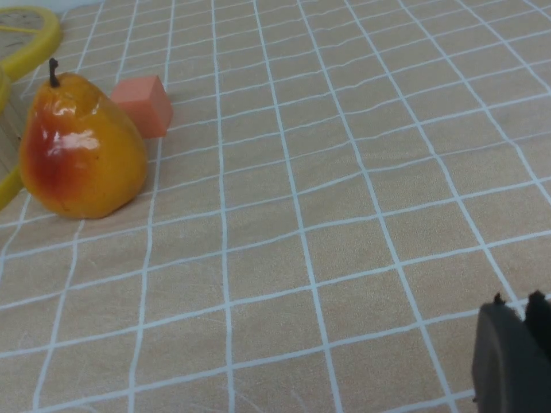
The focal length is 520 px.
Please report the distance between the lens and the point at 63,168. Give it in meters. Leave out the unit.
0.328
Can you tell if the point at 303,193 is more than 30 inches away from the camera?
No.
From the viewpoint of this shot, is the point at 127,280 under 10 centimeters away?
No.
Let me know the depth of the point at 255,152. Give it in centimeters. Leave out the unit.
39.1
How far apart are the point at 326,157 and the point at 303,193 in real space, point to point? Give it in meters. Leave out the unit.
0.040
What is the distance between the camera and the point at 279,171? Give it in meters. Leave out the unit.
0.365
